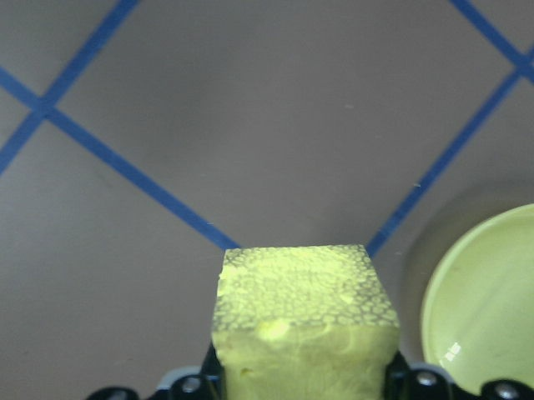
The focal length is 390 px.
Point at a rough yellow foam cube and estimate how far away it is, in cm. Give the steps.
Location: (306, 322)
Edges: (214, 322), (397, 322)
Size in pixels = 397 - 214 = 183 px
Actual size ≈ 5.7 cm
Distance = focal length × actual size / size in pixels = 390 × 5.7 / 183 = 12.1 cm
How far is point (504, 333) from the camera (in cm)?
31.0
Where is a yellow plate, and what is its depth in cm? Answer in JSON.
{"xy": [477, 324], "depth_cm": 30.6}
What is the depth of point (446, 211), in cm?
29.4
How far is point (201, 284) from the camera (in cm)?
27.9
